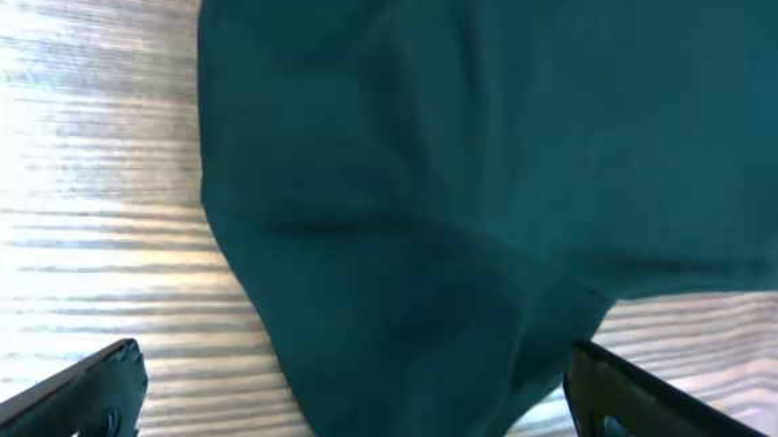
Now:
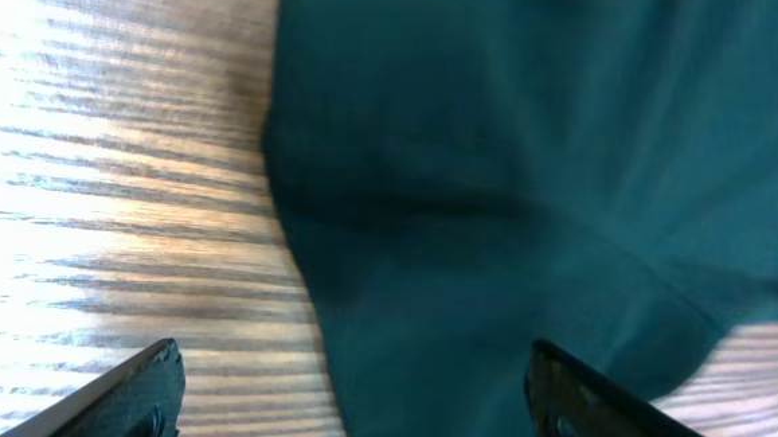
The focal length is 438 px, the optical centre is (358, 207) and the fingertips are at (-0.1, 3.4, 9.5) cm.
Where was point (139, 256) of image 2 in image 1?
[126, 288]
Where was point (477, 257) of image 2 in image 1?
[386, 266]
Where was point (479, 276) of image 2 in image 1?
[391, 282]
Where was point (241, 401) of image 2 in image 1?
[217, 401]
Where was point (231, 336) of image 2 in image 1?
[203, 345]
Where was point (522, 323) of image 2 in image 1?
[437, 314]
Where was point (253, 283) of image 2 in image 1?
[213, 301]
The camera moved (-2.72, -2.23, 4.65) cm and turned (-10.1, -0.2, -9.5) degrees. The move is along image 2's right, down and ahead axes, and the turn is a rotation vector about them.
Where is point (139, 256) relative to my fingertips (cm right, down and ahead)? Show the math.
Match in image 1: (126, 288)
Lens distortion: small
Without the rotation = (126, 288) rotated by (10.1, 0.2, 9.5) degrees = (126, 172)
Shift in y = 172 - 256 = -84 px
Pixels from centre = 172 - 207 = -35 px
Depth = (focal length * move down - pixels from centre * move ahead) / shift = (438 * (-2.23) - (-35) * 4.65) / (-84) = (-976.74 - (-162.75)) / (-84) = -813.99 / (-84) = 9.7 cm
Right of the camera = (x - centre x) * depth / focal length = (139 - 358) * 9.7 / 438 = -4.8 cm
Down from the camera = (y - centre y) * depth / focal length = (256 - 207) * 9.7 / 438 = 1.1 cm
Offset = (right, down, depth) - fingertips = (-4.8, 1.1, 9.7) - (-0.1, 3.4, 9.5) = (-4.7, -2.3, 0.2) cm
Would the fingertips close on that exact spot? no
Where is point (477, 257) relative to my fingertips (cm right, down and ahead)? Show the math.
Match in image 1: (386, 266)
Lens distortion: small
Without the rotation = (386, 266) rotated by (10.1, 0.2, 9.5) degrees = (384, 193)
Shift in x = 384 - 477 = -93 px
Pixels from centre = 384 - 358 = 26 px
Depth = (focal length * move right - pixels from centre * move ahead) / shift = (438 * (-2.72) - 26 * 4.65) / (-93) = (-1191.36 - 120.9) / (-93) = -1312.26 / (-93) = 14.1 cm
Right of the camera = (x - centre x) * depth / focal length = (477 - 358) * 14.1 / 438 = 3.8 cm
Down from the camera = (y - centre y) * depth / focal length = (257 - 207) * 14.1 / 438 = 1.6 cm
Offset = (right, down, depth) - fingertips = (3.8, 1.6, 14.1) - (-0.1, 3.4, 9.5) = (3.9, -1.8, 4.6) cm
Would the fingertips close on that exact spot? no
